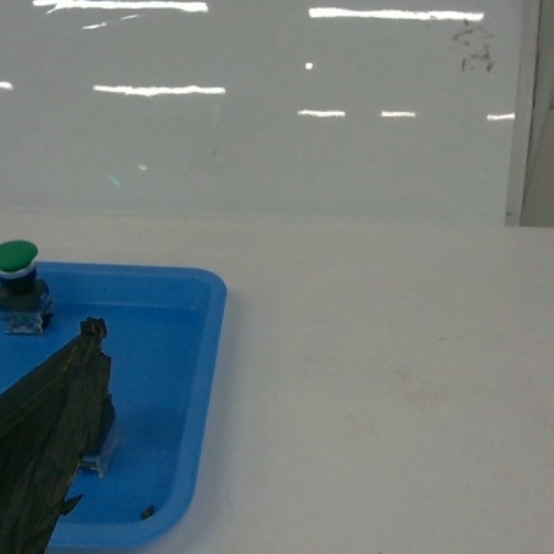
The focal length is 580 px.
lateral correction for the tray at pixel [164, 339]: 0.12 meters to the left
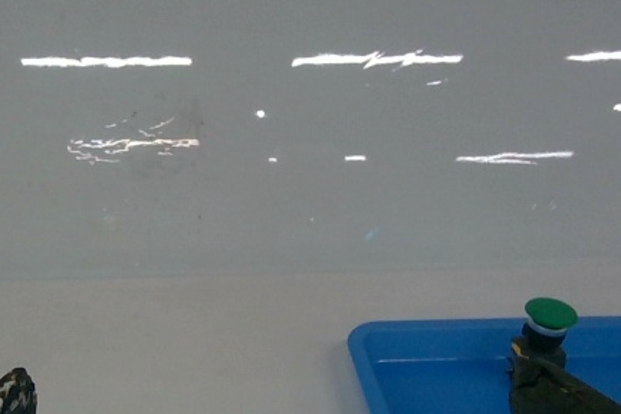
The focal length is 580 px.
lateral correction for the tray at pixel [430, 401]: 0.16 meters to the right
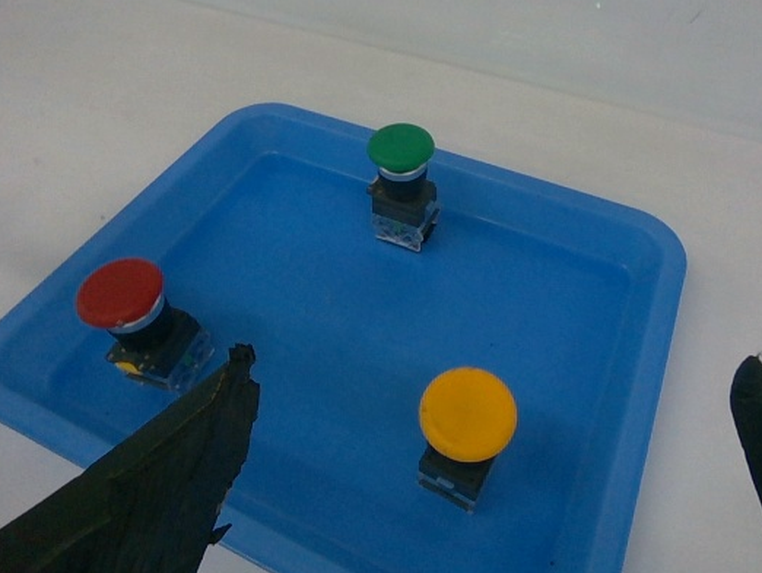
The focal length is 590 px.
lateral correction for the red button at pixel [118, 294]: 0.16 meters to the left
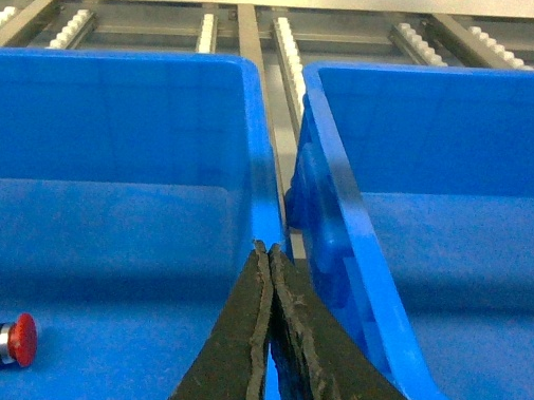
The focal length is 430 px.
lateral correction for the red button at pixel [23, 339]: 0.16 meters to the left
